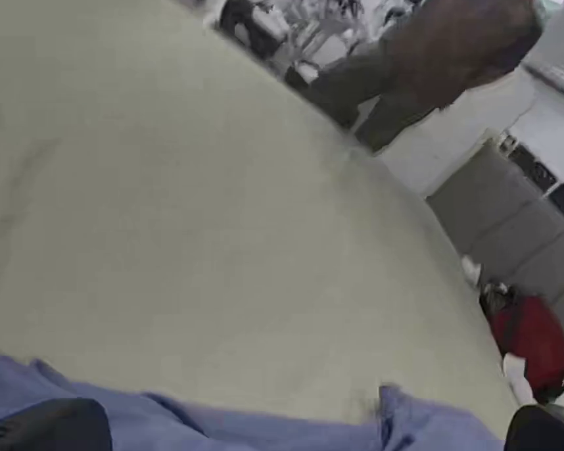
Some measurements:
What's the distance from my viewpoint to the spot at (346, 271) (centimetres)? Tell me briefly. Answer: Around 50.1 cm.
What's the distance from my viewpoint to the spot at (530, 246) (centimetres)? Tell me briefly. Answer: Around 96.0 cm.
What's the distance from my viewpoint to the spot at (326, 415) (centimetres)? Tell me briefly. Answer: Around 28.9 cm.
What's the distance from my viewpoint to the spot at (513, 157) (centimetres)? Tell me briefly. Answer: Around 408.4 cm.
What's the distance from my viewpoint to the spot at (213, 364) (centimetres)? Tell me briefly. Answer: Around 25.2 cm.
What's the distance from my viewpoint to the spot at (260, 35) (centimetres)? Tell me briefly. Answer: Around 339.5 cm.
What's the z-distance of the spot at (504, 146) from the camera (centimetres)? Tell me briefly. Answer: The camera is 432.4 cm from the spot at (504, 146).
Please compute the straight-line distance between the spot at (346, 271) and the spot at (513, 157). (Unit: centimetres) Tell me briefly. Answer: roughly 465.4 cm
